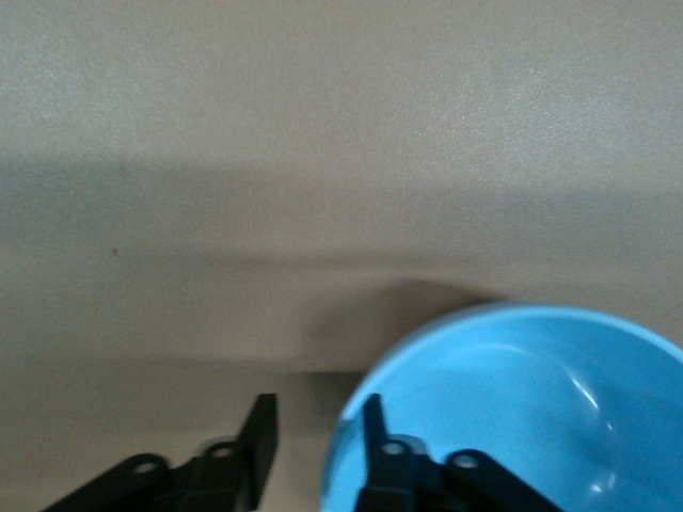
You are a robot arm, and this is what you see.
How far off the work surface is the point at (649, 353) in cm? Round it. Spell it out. Three centimetres
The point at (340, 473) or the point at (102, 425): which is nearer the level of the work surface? The point at (102, 425)
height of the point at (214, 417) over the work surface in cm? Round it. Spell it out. Zero centimetres
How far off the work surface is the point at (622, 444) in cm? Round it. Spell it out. Two centimetres
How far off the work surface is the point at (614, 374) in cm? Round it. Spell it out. Two centimetres
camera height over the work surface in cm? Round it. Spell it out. Sixteen centimetres
